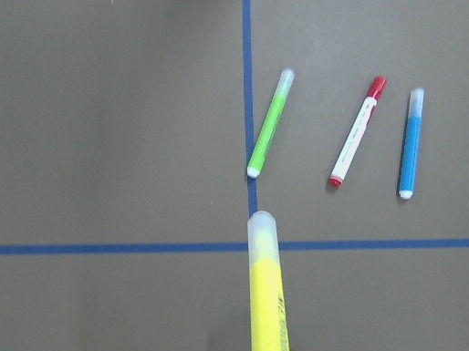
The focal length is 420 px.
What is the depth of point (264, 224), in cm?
23.7
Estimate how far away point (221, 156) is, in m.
0.490
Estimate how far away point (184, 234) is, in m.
0.471
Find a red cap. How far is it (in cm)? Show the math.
Pixel: (378, 86)
Edges: (372, 97), (382, 76)
Apparent size = sqrt((382 - 372)^2 + (97 - 76)^2) = 23 px
Real size ≈ 2.9 cm
Distance = focal length * real size / apparent size = 420 * 2.9 / 23 = 53.0 cm
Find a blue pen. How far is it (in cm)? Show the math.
Pixel: (416, 98)
Edges: (405, 199), (418, 88)
Apparent size = sqrt((418 - 405)^2 + (199 - 88)^2) = 112 px
Real size ≈ 13.9 cm
Distance = focal length * real size / apparent size = 420 * 13.9 / 112 = 52.1 cm
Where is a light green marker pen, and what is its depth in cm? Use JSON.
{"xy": [278, 100], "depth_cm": 49.7}
